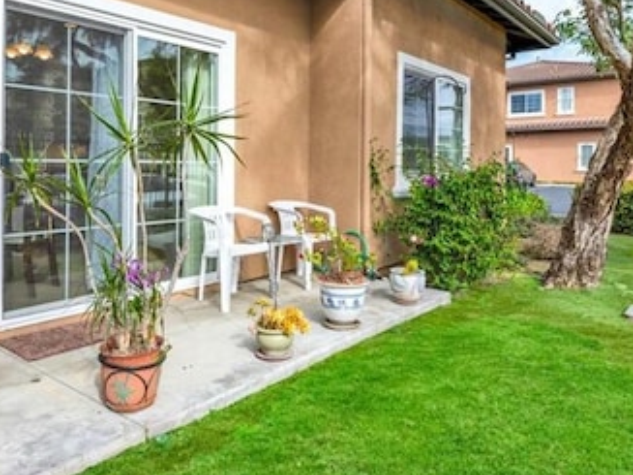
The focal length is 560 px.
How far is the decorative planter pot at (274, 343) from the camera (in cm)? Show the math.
Endpoints: (254, 341), (295, 341)
True size: about 29.5 cm
Apparent size = 295 - 254 = 41 px
Distance = focal length * true size / apparent size = 560 * 29.5 / 41 = 402.9 cm
